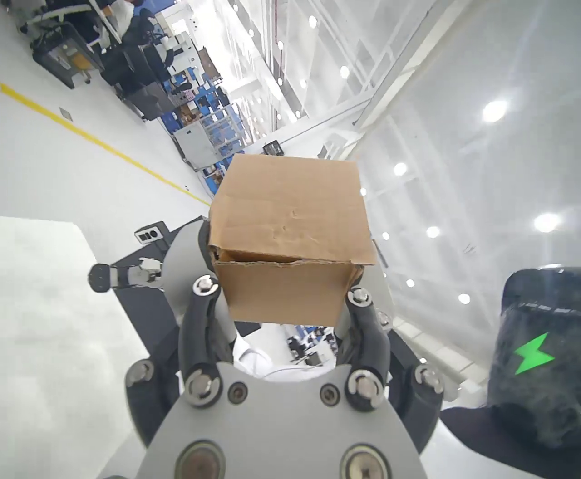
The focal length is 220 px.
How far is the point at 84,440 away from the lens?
38.5 centimetres

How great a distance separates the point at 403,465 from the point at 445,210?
7122 millimetres

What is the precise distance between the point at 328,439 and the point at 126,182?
3101 mm

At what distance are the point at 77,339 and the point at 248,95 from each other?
904.4 cm

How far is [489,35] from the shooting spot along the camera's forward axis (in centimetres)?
343.9

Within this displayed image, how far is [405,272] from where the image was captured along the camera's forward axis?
728.4cm

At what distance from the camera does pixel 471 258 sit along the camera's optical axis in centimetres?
531.7

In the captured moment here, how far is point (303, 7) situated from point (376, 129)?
4058mm

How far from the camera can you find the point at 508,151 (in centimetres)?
404.2

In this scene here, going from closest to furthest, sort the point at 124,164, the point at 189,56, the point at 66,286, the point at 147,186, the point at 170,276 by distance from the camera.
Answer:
the point at 170,276 < the point at 66,286 < the point at 124,164 < the point at 147,186 < the point at 189,56

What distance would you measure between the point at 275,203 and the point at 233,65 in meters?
9.323

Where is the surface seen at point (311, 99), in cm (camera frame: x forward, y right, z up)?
(784.3, 102.1, 529.6)

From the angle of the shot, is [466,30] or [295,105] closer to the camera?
[466,30]

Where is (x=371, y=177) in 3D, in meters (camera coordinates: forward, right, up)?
(7.322, 3.013, 2.216)

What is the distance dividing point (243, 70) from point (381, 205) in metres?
6.669

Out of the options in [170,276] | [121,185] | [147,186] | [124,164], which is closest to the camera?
[170,276]

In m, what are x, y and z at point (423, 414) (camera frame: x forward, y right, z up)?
(0.061, 0.042, -0.052)

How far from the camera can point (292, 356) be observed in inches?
245.38

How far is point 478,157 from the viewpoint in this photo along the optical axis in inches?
180.88

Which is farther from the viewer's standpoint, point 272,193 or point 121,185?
point 121,185

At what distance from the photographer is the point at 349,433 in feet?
0.170

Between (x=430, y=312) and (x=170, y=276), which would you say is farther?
(x=430, y=312)

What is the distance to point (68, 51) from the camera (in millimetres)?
1854
